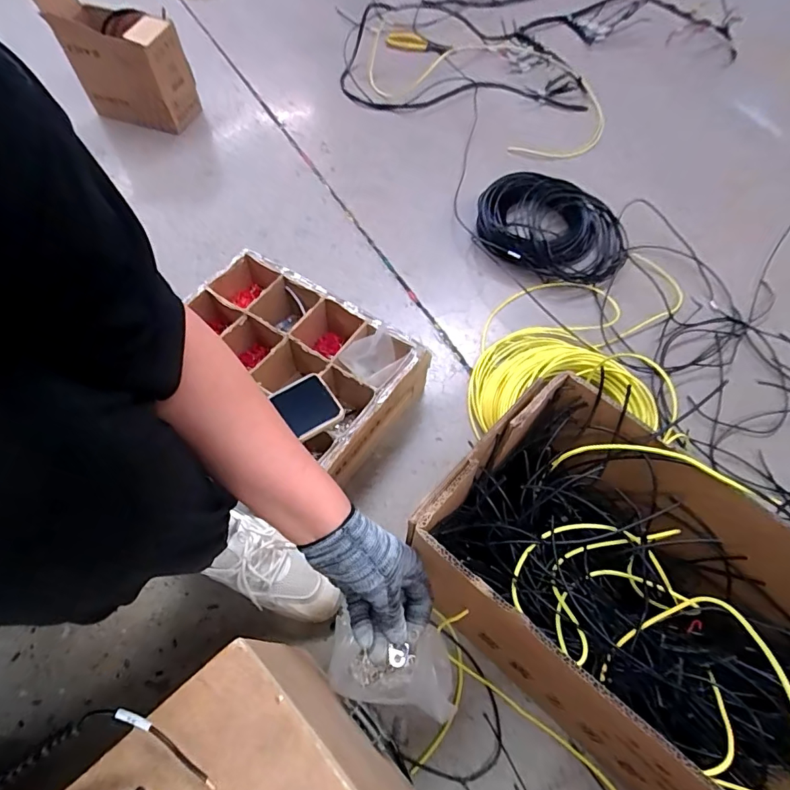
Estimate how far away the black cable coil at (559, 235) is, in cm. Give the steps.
Edges: (479, 196), (623, 265)
Actual size: about 28.0 cm
Size in pixels = sqrt((623 - 479)^2 + (265 - 196)^2) = 160 px
Focal length: about 470 px
Depth = focal length * actual size / size in pixels = 470 * 28.0 / 160 = 82.2 cm
